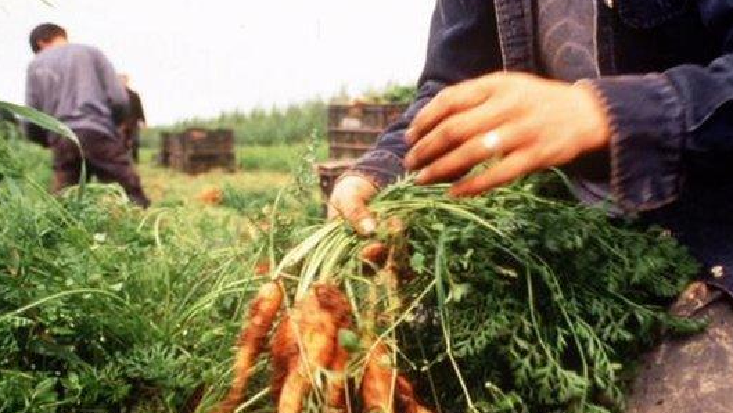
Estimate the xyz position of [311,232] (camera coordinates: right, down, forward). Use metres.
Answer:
(-0.12, 0.05, 1.49)

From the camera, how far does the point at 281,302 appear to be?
4.41 feet

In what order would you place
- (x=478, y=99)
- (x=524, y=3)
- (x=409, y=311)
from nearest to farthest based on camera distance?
(x=478, y=99) → (x=409, y=311) → (x=524, y=3)

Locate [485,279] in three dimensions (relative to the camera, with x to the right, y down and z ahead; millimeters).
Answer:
(210, 128, 1229)

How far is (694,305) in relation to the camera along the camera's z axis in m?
1.29

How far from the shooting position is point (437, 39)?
2.02 m

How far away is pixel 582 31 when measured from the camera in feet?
5.55

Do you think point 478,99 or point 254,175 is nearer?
point 478,99

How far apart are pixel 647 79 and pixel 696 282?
1.53 feet

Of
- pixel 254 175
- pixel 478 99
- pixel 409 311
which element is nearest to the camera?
pixel 478 99

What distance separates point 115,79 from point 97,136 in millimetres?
642

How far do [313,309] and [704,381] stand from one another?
0.73 metres

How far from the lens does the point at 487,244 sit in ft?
4.15

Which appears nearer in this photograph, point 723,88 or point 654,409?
point 723,88

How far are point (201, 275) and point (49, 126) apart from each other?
488mm

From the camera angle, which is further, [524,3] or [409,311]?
[524,3]

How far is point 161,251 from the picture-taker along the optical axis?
1.80 m

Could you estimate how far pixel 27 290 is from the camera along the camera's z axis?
1.37 meters

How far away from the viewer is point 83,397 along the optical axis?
1366 mm

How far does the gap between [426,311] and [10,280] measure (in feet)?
2.62

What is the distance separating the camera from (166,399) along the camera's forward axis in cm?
136

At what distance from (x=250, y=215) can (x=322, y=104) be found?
1925 centimetres

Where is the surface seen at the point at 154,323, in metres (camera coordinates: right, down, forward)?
(-0.46, 0.26, 1.56)
